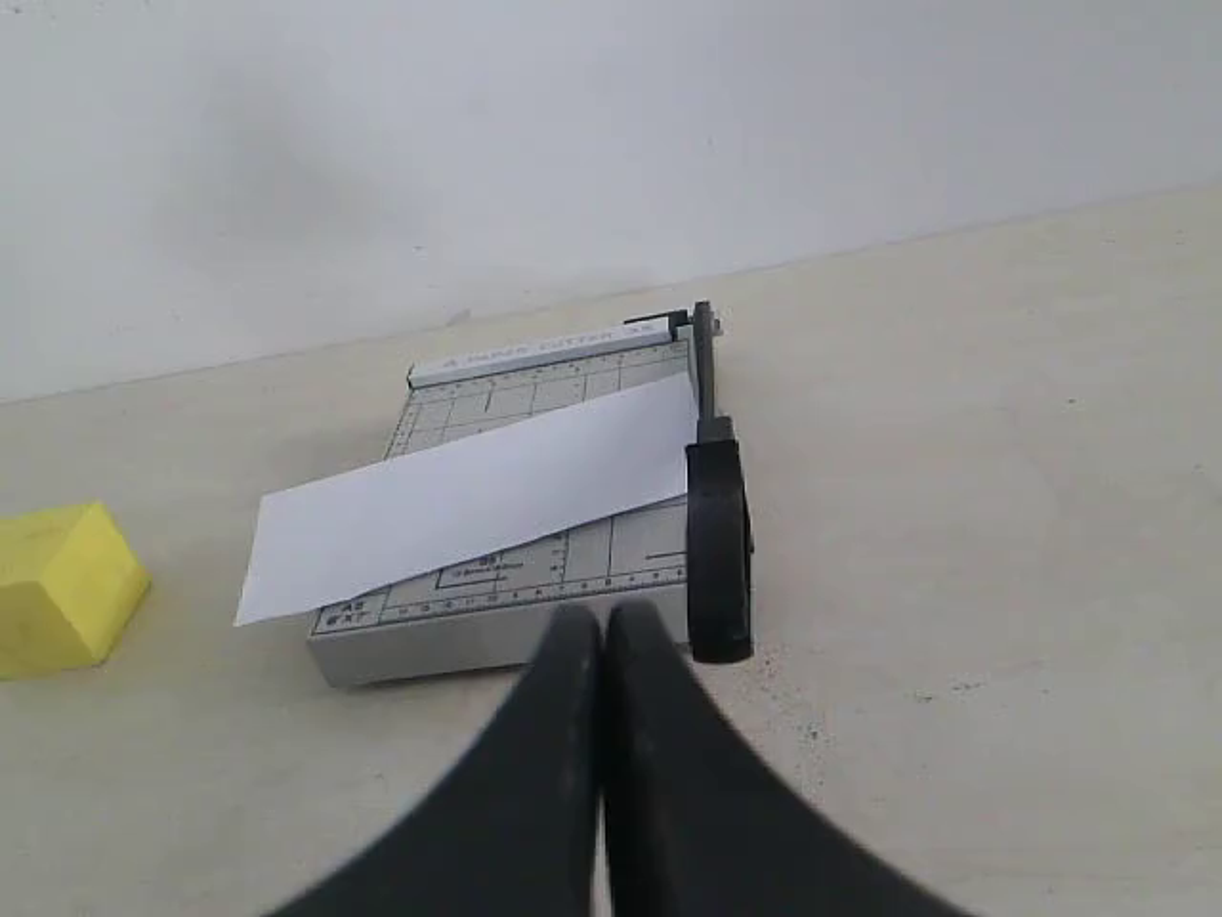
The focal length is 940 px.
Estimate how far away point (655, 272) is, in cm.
68.1
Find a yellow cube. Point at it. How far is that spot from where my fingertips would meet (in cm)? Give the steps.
Where the fingertips would meet: pixel (603, 667), depth ~ 12.0 cm
Yellow cube: pixel (63, 583), depth ~ 46.8 cm
Forward = object depth - fingertip depth = 46.8 - 12.0 = 34.8 cm
Right of the fingertips ~ -26.7 cm
Down from the fingertips ~ 5.0 cm
Distance = sqrt(forward**2 + right**2 + down**2) = sqrt(34.8**2 + (-26.7)**2 + 5.0**2) = 44.1 cm
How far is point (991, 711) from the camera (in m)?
0.339
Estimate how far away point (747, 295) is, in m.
0.647
